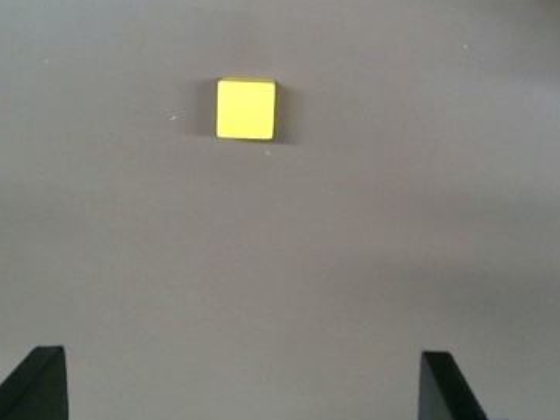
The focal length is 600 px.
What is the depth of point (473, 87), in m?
0.573
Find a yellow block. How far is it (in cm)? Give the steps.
Pixel: (245, 109)
Opposite edges: (244, 139), (247, 80)
Span in pixels = √((247 − 244)² + (139 − 80)²) = 59 px
Actual span ≈ 5.2 cm
Depth = focal length × actual span ÷ span in pixels = 600 × 5.2 ÷ 59 = 52.9 cm
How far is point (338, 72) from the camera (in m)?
0.570
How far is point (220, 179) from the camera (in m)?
0.590
